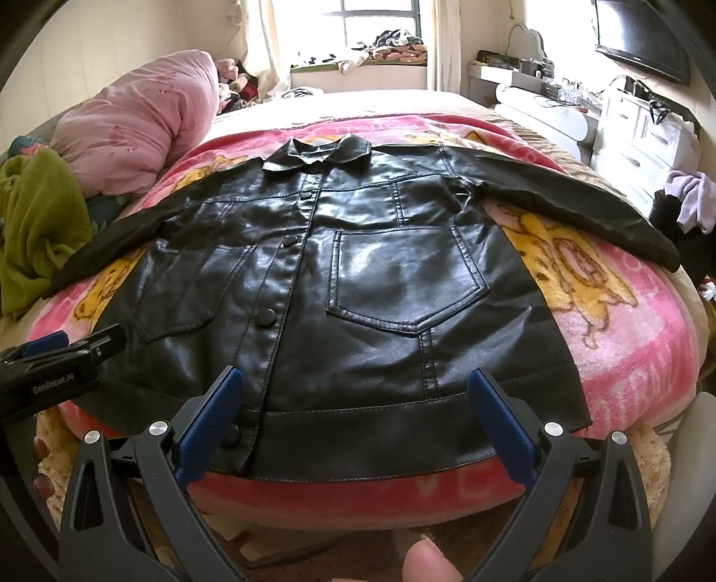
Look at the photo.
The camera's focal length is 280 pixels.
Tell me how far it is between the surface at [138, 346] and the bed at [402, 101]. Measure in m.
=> 1.288
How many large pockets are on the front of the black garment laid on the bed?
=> Two pockets
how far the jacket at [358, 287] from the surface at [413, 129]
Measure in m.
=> 0.586
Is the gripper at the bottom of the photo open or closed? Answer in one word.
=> Open
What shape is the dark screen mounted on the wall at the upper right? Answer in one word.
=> Rectangular
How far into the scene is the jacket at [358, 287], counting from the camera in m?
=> 0.225
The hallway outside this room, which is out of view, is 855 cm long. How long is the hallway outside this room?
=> The hallway is 855 cm long.
